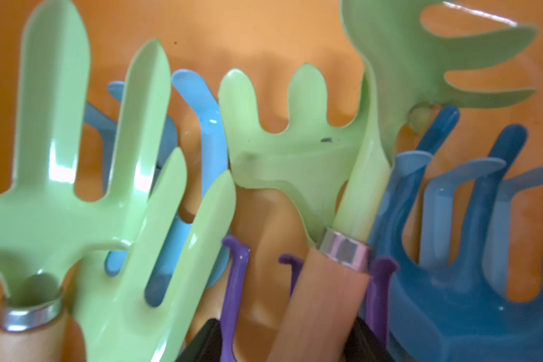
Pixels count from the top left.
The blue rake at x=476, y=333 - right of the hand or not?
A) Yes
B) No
A

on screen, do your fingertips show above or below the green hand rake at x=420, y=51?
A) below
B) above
A

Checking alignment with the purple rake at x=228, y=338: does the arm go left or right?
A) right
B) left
B

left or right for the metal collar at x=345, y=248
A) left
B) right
B

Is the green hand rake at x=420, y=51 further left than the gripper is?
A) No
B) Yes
A

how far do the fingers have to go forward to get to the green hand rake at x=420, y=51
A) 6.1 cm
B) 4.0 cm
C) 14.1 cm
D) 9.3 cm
B

